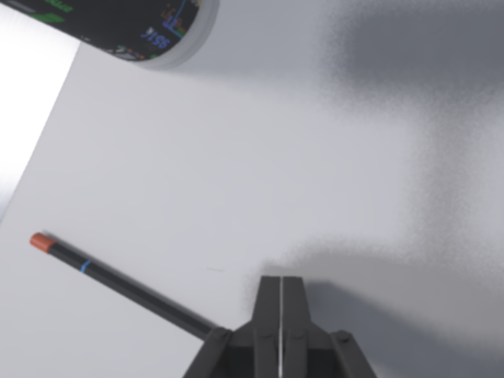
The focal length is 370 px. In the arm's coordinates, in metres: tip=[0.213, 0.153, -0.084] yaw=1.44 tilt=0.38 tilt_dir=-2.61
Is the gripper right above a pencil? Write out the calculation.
Pencil: pixel (121, 286)
Spot straight below the gripper: (284, 293)
Error right in the picture ≈ -0.083 m
Error up in the picture ≈ -0.002 m
Picture right, in the arm's axes = (cos(yaw), sin(yaw)) = (cos(1.44), sin(1.44)) = (0.130, 0.991)
Picture up, in the arm's axes = (-sin(yaw), cos(yaw)) = (-0.991, 0.130)
Move = error right × picture right + error up × picture up = -0.083 × (0.130, 0.991) + (-0.002) × (-0.991, 0.130) = (-0.009, -0.083) m
Goal = tip + move = (0.213, 0.153) + (-0.009, -0.083) = (0.204, 0.070) m
Distance to move = √((-0.009)² + (-0.083)²) = 0.083 m
Lined up (within 0.02 m)? 0.083 ≥ 0.02, so no
